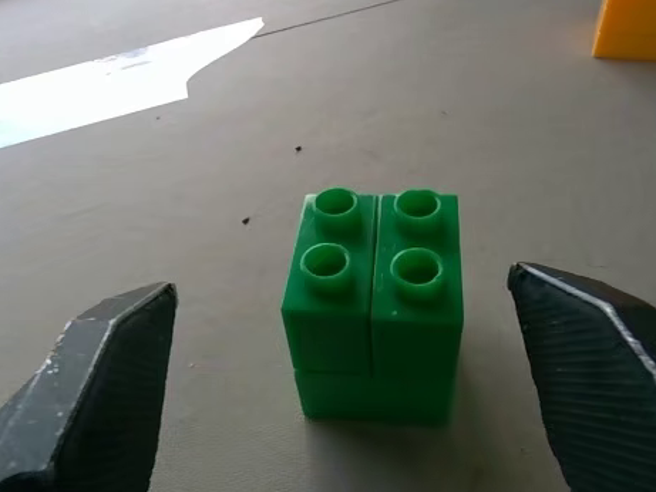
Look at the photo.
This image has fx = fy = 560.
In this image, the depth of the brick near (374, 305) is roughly 9.9 cm.
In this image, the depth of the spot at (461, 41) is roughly 23.5 cm.
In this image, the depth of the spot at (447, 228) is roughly 10.8 cm.
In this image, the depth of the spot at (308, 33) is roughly 25.7 cm.
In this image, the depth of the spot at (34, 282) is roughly 15.6 cm.
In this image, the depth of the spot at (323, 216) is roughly 10.8 cm.
